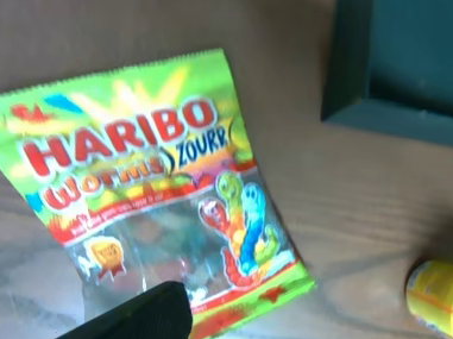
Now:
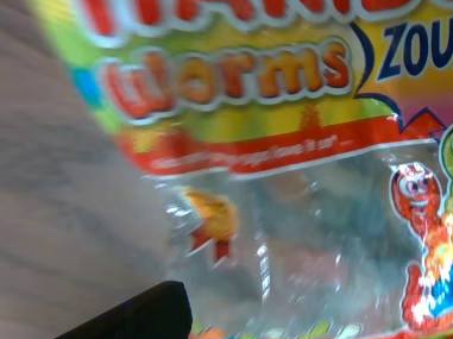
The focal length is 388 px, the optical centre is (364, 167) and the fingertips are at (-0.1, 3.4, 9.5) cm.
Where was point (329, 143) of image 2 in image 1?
[160, 196]
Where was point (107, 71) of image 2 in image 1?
[45, 191]
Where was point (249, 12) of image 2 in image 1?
[109, 153]
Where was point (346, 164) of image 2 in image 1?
[173, 207]
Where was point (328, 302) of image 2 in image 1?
[186, 282]
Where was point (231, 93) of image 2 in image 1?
[107, 184]
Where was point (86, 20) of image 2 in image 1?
[34, 172]
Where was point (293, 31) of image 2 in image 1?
[131, 156]
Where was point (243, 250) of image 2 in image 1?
[129, 268]
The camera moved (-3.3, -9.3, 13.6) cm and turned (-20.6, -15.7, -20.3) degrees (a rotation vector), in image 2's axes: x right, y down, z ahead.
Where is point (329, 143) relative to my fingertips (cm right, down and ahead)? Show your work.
Match in image 1: (160, 196)
Lens distortion: small
Without the rotation = (160, 196) rotated by (20.6, 15.7, 20.3) degrees = (298, 6)
Disparity in y = 6 - 143 = -137 px
Pixels from centre = 6 - 167 = -161 px
Depth = (focal length * move down - pixels from centre * move ahead) / disparity = (388 * (-9.3) - (-161) * 13.6) / (-137) = (-3608.4 - (-2189.6)) / (-137) = -1418.8 / (-137) = 10.4 cm
Right of the camera = (x - centre x) * depth / focal length = (329 - 364) * 10.4 / 388 = -0.9 cm
Down from the camera = (y - centre y) * depth / focal length = (143 - 167) * 10.4 / 388 = -0.6 cm
From the fingertips = (right, down, depth) - fingertips = (-0.9, -0.6, 10.4) - (-0.1, 3.4, 9.5) = (-0.8, -4.0, 0.9) cm
Between the fingers? no
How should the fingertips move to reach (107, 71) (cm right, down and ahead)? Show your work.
Match in image 1: (45, 191)
Lens distortion: small
Without the rotation = (45, 191) rotated by (20.6, 15.7, 20.3) degrees = (207, -31)
Disparity in y = -31 - 71 = -102 px
Pixels from centre = -31 - 167 = -198 px
Depth = (focal length * move down - pixels from centre * move ahead) / disparity = (388 * (-9.3) - (-198) * 13.6) / (-102) = (-3608.4 - (-2692.8)) / (-102) = -915.6 / (-102) = 9.0 cm
Right of the camera = (x - centre x) * depth / focal length = (107 - 364) * 9.0 / 388 = -6.0 cm
Down from the camera = (y - centre y) * depth / focal length = (71 - 167) * 9.0 / 388 = -2.2 cm
From the fingertips = (right, down, depth) - fingertips = (-6.0, -2.2, 9.0) - (-0.1, 3.4, 9.5) = (-5.9, -5.6, -0.5) cm
Between the fingers? no
